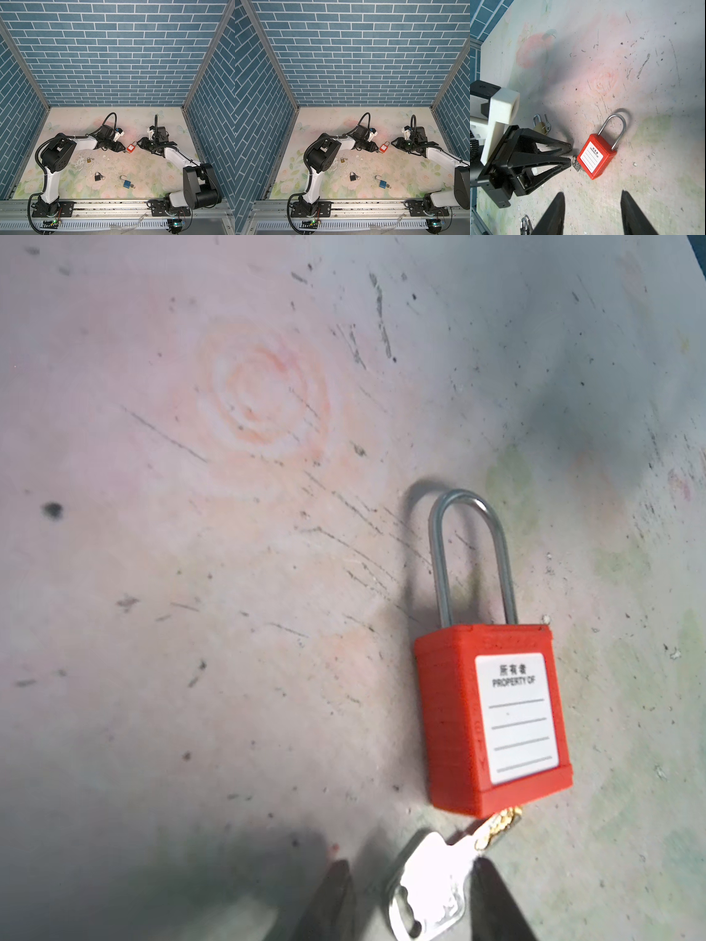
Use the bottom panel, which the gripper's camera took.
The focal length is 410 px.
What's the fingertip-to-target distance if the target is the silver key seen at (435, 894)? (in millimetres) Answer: The gap is 23 mm.
